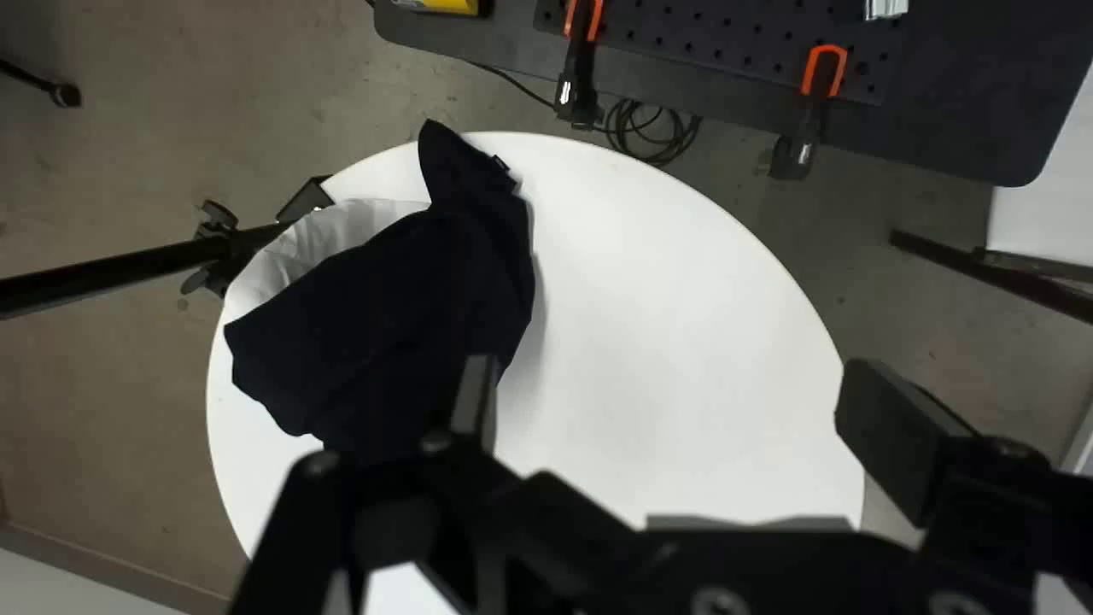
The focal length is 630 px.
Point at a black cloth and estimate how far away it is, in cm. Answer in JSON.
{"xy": [351, 348], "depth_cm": 57.1}
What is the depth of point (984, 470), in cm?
11.0
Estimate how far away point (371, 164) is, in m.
0.791
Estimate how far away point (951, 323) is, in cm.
140.0
